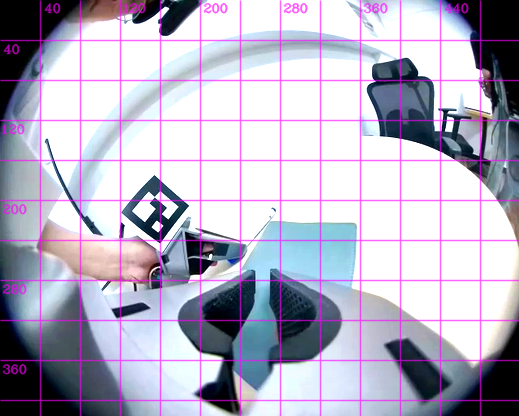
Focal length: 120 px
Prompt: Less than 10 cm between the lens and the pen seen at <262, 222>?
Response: no

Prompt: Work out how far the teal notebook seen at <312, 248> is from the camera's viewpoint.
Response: The camera is 16.0 cm from the teal notebook seen at <312, 248>.

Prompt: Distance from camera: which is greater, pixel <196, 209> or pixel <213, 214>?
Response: The more distant is pixel <196, 209>.

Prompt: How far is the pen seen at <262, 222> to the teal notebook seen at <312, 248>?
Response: approx 12.0 cm

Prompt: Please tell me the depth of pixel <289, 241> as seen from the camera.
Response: 19.0 cm from the camera.

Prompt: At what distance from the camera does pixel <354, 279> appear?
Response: 10.9 cm or so.

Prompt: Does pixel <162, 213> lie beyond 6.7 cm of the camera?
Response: yes

